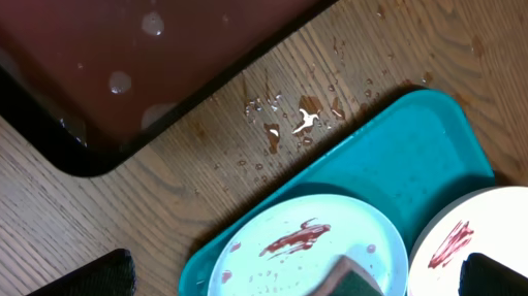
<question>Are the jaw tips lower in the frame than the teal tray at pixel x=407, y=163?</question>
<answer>yes</answer>
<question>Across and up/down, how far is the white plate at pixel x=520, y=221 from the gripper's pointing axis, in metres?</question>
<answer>right 0.232, then down 0.147</answer>
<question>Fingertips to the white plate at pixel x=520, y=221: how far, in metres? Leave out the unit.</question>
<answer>0.344</answer>
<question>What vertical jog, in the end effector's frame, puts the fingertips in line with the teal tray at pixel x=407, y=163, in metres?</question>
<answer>down 0.079</answer>
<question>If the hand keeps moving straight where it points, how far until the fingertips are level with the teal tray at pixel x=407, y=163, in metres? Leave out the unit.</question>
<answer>0.209</answer>
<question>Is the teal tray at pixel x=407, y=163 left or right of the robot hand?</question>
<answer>right</answer>
